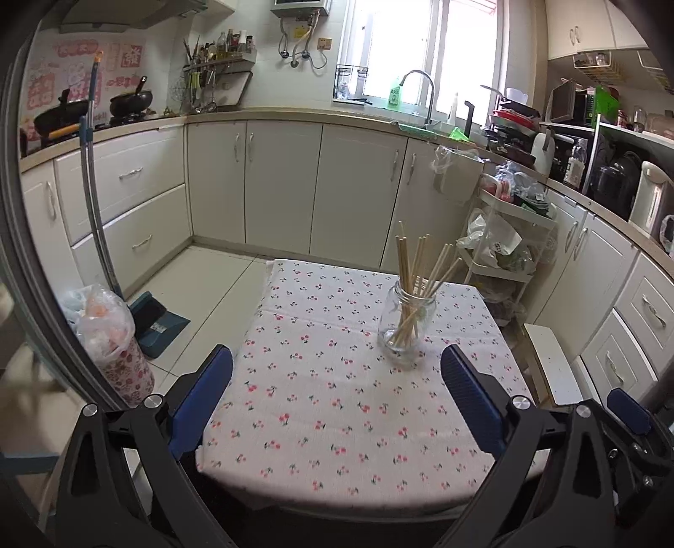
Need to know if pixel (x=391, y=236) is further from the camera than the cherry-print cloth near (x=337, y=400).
yes
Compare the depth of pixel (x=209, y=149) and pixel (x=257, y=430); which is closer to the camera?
pixel (x=257, y=430)
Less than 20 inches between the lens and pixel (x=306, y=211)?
no
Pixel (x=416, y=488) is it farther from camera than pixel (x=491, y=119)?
no
